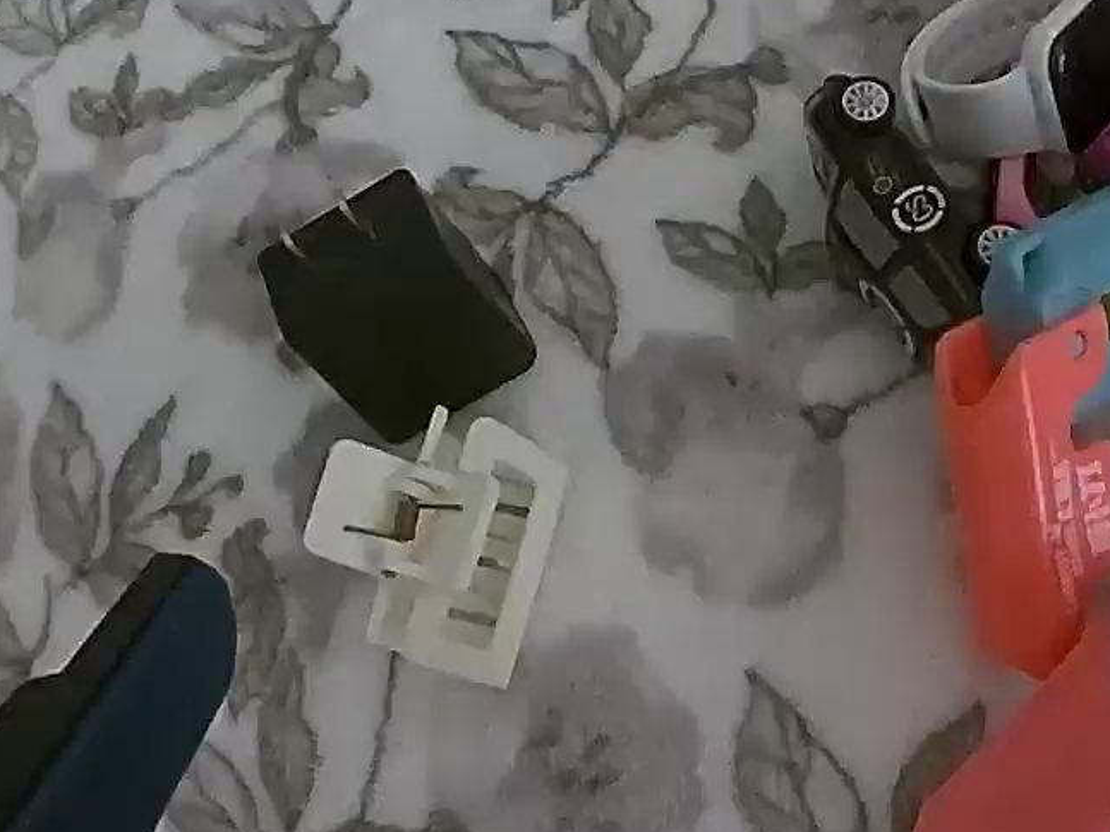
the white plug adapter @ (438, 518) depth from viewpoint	19 centimetres
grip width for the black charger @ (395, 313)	4 centimetres
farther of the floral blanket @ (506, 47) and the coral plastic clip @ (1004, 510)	The floral blanket
